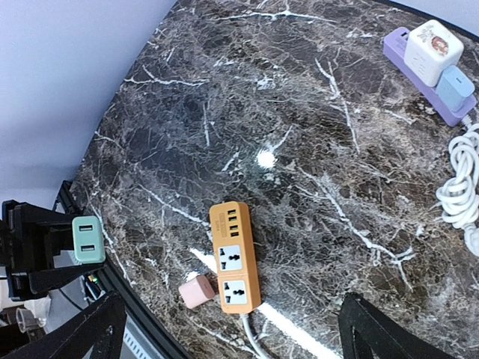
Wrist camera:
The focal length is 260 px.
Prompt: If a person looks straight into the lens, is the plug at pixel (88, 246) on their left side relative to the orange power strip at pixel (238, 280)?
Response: No

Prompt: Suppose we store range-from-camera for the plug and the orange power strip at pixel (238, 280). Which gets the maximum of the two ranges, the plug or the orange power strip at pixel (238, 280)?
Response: The orange power strip

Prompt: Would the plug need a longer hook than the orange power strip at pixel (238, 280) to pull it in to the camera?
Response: No

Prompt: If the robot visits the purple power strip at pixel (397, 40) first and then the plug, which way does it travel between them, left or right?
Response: Left

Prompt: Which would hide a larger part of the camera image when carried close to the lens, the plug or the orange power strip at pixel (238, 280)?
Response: The orange power strip

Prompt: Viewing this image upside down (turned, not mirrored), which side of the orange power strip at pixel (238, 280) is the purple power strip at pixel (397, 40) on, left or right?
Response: Left

